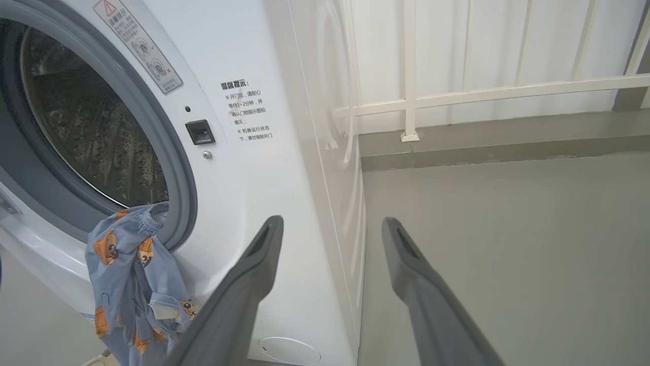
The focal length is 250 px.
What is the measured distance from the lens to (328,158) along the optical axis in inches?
11.36

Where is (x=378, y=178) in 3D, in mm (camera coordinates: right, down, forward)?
(204, -18, 958)

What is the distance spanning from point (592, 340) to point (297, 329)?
19.11 inches

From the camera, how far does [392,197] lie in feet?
2.75

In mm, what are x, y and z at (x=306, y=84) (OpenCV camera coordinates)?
(-16, -86, 214)

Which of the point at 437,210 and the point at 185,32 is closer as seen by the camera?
the point at 185,32

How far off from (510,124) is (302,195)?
1115mm

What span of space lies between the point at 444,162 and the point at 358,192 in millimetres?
539

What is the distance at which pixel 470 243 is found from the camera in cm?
61.3

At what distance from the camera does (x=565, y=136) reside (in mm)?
828

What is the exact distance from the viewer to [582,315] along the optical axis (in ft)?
1.38

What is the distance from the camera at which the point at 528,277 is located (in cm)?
50.5

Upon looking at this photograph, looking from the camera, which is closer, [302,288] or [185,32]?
[185,32]

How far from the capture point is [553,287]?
47.6cm

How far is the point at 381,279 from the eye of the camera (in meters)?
0.57

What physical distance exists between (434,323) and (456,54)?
3.358ft

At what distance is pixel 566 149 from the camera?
83.1 cm

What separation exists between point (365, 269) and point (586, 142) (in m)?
0.88

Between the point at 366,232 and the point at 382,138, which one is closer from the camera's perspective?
the point at 366,232

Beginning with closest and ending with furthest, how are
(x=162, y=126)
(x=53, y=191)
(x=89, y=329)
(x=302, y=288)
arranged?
(x=162, y=126), (x=302, y=288), (x=53, y=191), (x=89, y=329)

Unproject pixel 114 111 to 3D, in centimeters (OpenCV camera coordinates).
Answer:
(-46.8, -16.1, 53.5)

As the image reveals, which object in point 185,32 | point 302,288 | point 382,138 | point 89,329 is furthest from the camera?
point 382,138

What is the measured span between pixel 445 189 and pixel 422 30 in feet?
1.79
